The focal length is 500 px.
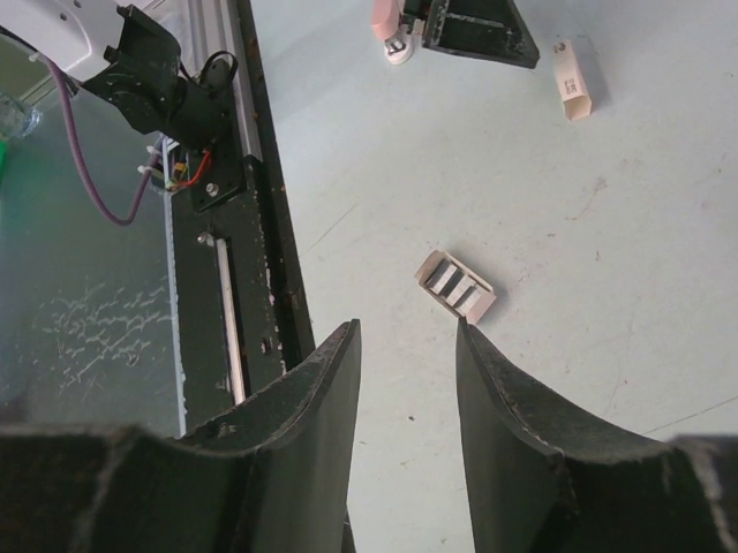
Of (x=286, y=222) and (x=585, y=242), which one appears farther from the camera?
(x=286, y=222)

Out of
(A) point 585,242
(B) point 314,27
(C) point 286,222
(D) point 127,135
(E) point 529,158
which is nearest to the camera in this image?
(A) point 585,242

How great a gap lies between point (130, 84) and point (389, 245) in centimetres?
28.0

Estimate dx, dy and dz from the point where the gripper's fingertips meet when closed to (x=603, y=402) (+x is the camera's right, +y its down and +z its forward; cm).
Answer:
(14.3, 6.6, 16.5)

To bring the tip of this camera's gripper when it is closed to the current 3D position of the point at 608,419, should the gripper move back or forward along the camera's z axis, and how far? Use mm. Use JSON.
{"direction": "forward", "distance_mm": 161}

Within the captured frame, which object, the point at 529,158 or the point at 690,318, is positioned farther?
the point at 529,158

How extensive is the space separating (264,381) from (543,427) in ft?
1.34

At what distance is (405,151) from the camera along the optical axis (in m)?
0.45

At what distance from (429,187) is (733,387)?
26.7cm

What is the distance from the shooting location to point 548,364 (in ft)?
1.11

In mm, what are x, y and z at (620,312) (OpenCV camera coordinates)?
(171, 25, 323)

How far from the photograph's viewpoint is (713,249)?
0.30 m

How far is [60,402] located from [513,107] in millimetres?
578

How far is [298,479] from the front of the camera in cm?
6.6

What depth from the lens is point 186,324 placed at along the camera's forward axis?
1.718ft

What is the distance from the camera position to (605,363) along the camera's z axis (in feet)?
1.05

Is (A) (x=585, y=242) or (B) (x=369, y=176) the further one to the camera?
(B) (x=369, y=176)

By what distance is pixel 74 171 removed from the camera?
726 millimetres

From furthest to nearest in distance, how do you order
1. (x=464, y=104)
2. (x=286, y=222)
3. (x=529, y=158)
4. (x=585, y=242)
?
(x=286, y=222) > (x=464, y=104) > (x=529, y=158) > (x=585, y=242)

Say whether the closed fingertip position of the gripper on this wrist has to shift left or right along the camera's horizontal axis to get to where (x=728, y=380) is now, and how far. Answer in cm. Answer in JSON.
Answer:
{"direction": "right", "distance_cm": 20.6}

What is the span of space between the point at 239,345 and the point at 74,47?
289 mm

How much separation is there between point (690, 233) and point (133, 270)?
0.56 meters

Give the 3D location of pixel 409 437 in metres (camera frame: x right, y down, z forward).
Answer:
(0.032, 0.122, 0.375)

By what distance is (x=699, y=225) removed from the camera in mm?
313

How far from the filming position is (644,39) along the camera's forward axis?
0.37 m

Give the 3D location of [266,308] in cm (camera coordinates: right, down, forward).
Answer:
(-9.5, 3.0, 47.9)

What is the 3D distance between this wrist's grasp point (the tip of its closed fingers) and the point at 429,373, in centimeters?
24.2
